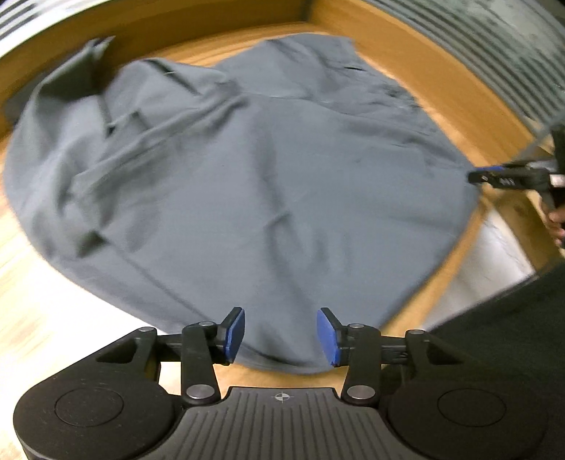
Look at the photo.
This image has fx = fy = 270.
1. How far does the grey garment at x=248, y=182 lie from the point of view of this shot?
The depth is 260 mm.
2. What depth would a depth sensor at the camera report for pixel x=185, y=183?
That's 247 mm.
3. How much farther away does the wooden table at x=449, y=102 sit than pixel x=287, y=141?
That's about 121 mm.
4. distance from the grey garment at x=248, y=182 to the wooden table at x=449, y=102?
About 441 mm, straight-line.
